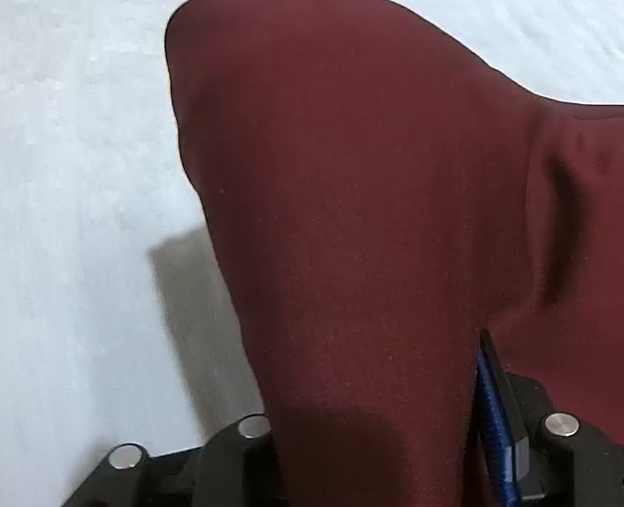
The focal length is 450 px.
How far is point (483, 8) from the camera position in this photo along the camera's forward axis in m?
0.396

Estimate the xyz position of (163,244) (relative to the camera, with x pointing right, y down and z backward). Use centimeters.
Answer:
(-8.4, -0.4, -23.9)

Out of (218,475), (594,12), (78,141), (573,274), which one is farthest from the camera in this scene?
(594,12)

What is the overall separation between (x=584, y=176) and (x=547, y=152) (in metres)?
0.019

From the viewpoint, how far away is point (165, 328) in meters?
0.214

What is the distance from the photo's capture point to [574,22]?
407mm

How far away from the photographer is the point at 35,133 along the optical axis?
272 millimetres

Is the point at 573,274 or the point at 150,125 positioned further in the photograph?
the point at 150,125

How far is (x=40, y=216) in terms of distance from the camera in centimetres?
23.9

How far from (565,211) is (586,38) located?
15.38 inches

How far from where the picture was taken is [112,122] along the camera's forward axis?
0.930 feet

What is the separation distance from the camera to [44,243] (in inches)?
9.01

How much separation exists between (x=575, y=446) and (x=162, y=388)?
0.181 metres

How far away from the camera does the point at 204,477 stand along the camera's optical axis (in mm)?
74

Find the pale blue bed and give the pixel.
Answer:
(10, 169)

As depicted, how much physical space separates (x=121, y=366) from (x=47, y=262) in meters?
0.079

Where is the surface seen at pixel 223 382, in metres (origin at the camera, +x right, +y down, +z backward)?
(-0.044, 0.061, -0.203)

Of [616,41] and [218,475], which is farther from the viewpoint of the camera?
[616,41]
